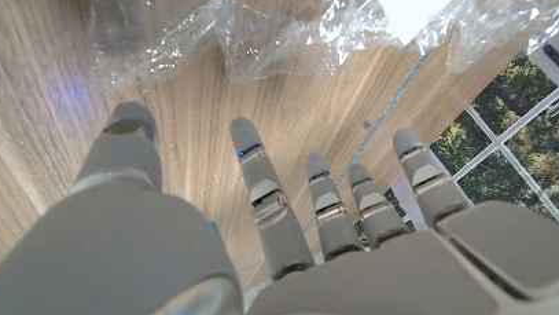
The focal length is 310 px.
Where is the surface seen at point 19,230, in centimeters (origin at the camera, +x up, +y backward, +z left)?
(-5.0, -23.8, 19.0)

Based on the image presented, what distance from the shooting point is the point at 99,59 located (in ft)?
0.561

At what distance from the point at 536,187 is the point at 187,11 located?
22.64 inches

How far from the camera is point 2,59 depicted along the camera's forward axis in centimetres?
15.1

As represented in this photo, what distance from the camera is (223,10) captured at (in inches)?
7.17

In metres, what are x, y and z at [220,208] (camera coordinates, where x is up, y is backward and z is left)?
(-0.058, -0.376, 0.070)

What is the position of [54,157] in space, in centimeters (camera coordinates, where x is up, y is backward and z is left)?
(-0.1, -20.4, 14.1)

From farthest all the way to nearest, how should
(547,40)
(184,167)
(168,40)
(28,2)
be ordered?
(547,40)
(184,167)
(168,40)
(28,2)

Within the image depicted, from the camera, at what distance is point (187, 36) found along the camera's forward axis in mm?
184

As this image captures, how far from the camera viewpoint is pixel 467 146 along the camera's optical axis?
0.568 metres

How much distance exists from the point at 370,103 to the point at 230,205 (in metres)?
0.204

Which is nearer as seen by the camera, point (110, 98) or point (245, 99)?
point (110, 98)

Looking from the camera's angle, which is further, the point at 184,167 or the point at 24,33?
the point at 184,167

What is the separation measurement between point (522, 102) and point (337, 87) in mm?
382

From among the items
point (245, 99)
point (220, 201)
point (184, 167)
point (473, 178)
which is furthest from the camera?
point (473, 178)

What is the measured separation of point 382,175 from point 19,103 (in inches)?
23.00

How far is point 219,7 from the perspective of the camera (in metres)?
0.180

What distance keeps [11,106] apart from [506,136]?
0.628 metres

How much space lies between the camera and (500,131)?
0.511 metres

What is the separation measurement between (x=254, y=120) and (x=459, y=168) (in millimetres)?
501

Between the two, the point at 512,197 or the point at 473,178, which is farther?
the point at 473,178

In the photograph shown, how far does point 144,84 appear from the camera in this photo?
0.641 feet

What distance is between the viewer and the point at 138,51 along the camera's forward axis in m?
0.177
